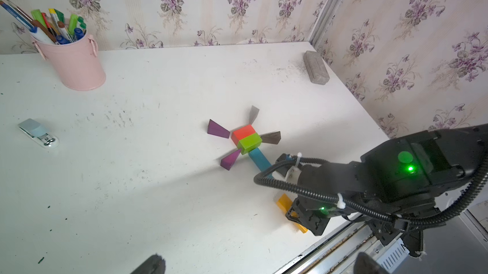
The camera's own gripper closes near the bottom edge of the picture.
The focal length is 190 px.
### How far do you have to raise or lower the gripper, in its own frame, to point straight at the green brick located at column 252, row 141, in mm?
down by 115

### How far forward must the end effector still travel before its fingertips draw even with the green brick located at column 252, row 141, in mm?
413

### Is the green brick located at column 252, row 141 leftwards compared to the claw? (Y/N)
Y

